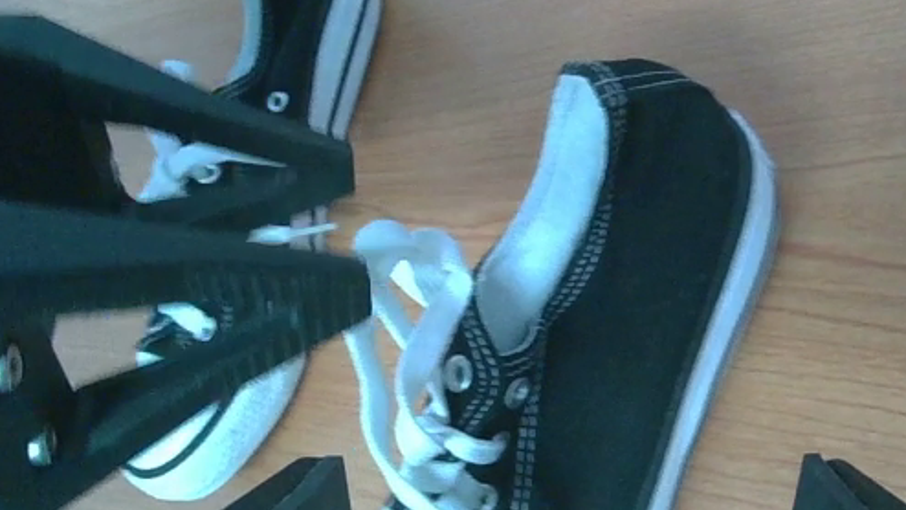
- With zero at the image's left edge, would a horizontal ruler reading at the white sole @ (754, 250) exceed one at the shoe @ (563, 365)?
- Yes.
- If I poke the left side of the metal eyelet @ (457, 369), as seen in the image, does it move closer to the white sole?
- Yes.
